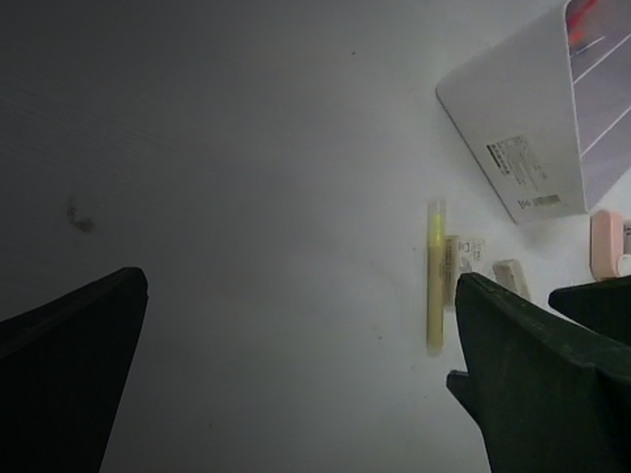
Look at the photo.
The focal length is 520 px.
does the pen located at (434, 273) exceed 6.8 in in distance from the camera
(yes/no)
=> yes
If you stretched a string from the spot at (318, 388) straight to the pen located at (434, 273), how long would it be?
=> about 5 in
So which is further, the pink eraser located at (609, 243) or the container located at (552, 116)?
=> the pink eraser
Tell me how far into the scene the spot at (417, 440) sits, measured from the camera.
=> about 15 in
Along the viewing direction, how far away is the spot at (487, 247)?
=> about 17 in
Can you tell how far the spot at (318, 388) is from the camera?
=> about 14 in
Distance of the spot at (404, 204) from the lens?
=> about 16 in
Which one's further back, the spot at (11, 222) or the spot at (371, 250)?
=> the spot at (371, 250)
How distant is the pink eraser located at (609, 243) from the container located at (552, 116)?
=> about 7 in
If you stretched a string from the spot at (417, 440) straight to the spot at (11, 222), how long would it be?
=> about 12 in
